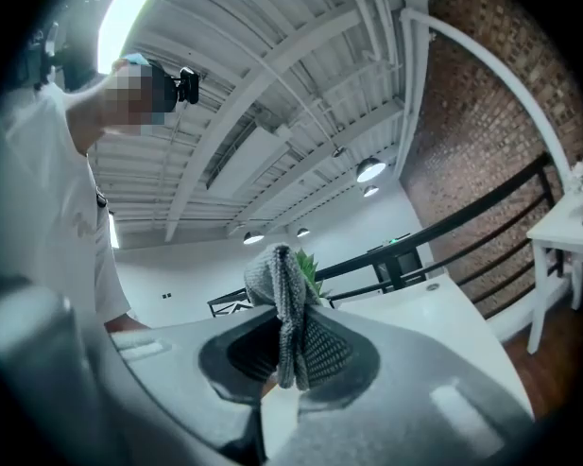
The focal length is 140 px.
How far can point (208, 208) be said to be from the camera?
3.110 meters

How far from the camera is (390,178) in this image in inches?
179.67

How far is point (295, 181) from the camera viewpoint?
2926 mm

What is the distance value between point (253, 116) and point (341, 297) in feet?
7.254

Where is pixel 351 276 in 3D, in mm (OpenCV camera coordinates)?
(2411, 1769, 5389)

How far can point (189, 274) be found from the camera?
10.445 ft

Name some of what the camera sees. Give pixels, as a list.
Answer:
- grey cloth (280, 283)

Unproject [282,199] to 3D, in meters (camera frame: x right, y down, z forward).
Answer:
(-0.266, -1.029, 4.360)

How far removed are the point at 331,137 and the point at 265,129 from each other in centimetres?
152.6

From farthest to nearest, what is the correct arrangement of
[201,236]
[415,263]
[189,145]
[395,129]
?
[415,263] → [201,236] → [395,129] → [189,145]

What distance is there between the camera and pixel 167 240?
9.458ft

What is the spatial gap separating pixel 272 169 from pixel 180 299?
3.707m

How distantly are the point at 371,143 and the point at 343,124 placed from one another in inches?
53.22

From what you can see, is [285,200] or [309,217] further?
[309,217]

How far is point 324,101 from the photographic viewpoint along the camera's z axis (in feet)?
5.097

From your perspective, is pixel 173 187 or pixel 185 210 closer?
pixel 173 187

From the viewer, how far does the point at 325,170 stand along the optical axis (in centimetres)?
354.5

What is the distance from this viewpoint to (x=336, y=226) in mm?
5865
